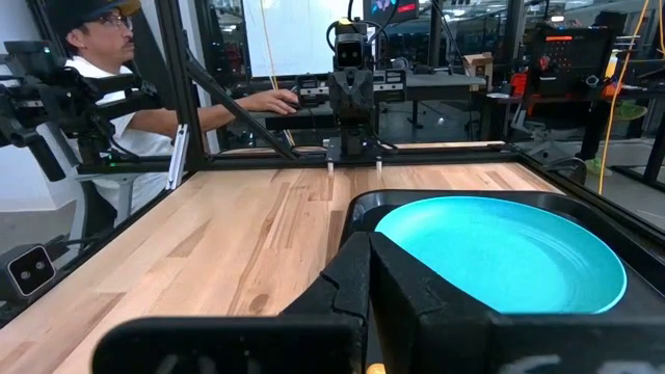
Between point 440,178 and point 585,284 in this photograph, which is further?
point 440,178

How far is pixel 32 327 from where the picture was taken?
0.33 meters

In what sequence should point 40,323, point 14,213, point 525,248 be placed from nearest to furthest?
point 40,323, point 525,248, point 14,213

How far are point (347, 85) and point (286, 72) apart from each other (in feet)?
8.84

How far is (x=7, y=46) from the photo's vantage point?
0.60 metres

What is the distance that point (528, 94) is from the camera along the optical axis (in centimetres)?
216.5

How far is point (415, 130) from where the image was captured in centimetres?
385.8

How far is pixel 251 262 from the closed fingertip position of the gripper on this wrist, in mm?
348

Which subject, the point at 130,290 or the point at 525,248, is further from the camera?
the point at 525,248

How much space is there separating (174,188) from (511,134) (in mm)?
3468

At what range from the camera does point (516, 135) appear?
11.140ft

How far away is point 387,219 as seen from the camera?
0.45 meters

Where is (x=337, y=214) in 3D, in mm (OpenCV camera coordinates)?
(-3, 45, 543)

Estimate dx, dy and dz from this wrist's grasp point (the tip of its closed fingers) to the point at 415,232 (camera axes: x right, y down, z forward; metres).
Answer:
(0.093, 0.043, 0.350)

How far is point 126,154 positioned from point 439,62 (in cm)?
126.0

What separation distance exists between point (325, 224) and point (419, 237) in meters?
0.14

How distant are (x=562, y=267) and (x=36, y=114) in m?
0.87

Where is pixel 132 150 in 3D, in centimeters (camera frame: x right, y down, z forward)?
(-53.2, -9.4, 86.4)

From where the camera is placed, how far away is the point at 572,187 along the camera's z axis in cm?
57.4

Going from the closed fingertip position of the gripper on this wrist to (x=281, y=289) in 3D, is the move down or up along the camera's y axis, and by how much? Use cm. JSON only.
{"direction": "down", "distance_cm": 9.6}

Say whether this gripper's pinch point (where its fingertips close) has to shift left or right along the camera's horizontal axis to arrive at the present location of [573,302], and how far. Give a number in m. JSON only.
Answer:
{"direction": "right", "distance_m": 0.223}

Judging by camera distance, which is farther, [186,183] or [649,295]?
[186,183]

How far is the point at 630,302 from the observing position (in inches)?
13.20

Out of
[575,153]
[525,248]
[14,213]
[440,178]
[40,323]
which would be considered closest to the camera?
[40,323]

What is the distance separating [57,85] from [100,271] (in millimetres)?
463

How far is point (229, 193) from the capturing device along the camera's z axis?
25.25 inches

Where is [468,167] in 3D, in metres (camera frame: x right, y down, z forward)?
(0.278, -0.040, 0.726)
